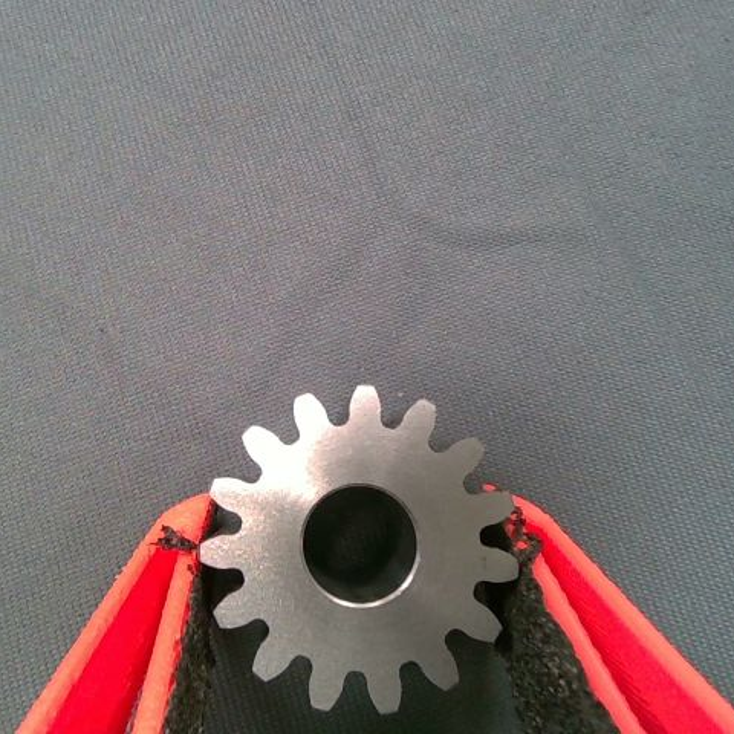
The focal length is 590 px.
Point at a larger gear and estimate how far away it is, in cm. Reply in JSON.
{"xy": [370, 623], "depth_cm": 7.3}
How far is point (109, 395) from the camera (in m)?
0.108
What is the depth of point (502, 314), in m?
0.110
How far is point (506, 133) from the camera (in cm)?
11.4
